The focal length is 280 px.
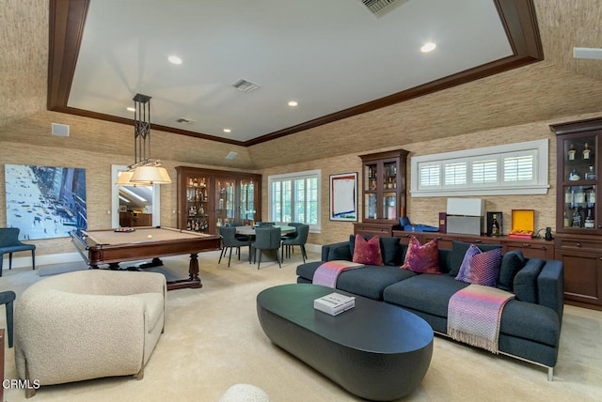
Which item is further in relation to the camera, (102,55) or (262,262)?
(262,262)

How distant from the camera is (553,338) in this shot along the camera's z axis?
2121mm

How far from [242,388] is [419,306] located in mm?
2307

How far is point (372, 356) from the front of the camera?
5.74 ft

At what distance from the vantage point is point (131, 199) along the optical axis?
7.58 metres

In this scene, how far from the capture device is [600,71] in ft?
10.6

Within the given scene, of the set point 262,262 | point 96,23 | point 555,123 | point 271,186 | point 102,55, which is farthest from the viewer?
point 271,186

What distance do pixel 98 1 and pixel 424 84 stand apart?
13.0 feet

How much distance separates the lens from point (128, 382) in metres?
2.10

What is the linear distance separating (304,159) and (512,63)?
5.14 metres

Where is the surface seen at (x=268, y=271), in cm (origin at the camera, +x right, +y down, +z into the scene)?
(-62, 135, 539)

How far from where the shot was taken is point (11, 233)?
532cm

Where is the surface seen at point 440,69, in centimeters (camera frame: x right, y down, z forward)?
(184, -173, 372)

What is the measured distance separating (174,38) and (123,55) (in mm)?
828

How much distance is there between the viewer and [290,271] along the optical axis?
5402 mm

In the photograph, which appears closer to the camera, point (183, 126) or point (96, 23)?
point (96, 23)

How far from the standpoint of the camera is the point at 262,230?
5570 millimetres

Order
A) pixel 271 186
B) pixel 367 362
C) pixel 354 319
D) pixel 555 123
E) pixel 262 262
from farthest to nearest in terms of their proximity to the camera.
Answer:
pixel 271 186 > pixel 262 262 > pixel 555 123 > pixel 354 319 > pixel 367 362

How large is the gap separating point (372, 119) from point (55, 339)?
17.2ft

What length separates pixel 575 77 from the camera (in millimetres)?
3455

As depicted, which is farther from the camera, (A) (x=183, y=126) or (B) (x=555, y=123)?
(A) (x=183, y=126)

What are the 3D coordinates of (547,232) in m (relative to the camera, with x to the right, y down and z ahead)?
(3.50, 0.45, 4.00)

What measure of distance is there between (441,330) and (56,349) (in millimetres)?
3088
